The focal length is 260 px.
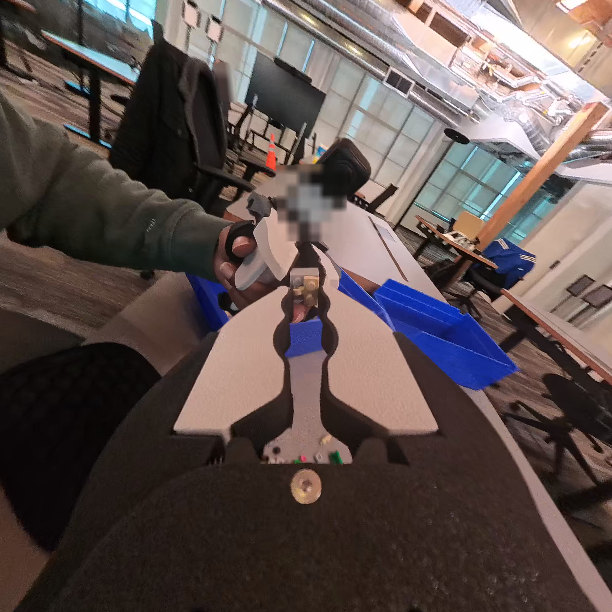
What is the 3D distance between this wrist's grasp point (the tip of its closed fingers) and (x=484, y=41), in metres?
5.997

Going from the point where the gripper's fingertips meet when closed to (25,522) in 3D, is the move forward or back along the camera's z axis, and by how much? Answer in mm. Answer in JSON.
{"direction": "forward", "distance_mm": 33}

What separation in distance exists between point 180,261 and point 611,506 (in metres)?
2.892

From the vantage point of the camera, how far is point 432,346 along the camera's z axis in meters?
0.518

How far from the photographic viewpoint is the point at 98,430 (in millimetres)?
224

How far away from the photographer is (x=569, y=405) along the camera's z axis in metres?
1.666

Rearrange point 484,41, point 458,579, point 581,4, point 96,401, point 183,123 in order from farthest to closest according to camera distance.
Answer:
point 484,41 → point 581,4 → point 183,123 → point 96,401 → point 458,579

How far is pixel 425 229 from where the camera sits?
12.146 ft

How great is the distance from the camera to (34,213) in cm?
27.0

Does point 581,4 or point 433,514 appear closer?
point 433,514

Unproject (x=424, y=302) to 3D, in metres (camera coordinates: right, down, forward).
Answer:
(0.326, -0.008, 0.708)

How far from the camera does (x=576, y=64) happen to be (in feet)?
8.417

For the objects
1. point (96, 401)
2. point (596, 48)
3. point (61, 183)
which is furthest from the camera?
point (596, 48)

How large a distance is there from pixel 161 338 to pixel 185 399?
12.68 inches

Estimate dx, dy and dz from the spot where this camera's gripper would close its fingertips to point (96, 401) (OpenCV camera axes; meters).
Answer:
(-0.197, 0.098, 0.097)

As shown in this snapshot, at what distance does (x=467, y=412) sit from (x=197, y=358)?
80 millimetres

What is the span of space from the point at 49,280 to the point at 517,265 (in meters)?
4.626

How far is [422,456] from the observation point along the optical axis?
58mm

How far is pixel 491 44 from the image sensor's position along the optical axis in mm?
3477

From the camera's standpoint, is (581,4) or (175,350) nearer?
(175,350)

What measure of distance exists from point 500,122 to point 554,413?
5.043m

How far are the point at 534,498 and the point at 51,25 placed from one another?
687.5 centimetres

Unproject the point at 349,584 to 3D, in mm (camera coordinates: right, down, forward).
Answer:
(6, 42, 39)

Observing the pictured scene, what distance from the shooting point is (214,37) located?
4.584 meters

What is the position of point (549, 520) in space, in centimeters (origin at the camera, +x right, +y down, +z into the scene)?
(38.1, 33.7, 40.2)

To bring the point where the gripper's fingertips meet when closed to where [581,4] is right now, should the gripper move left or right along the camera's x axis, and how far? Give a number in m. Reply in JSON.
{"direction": "right", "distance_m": 2.898}
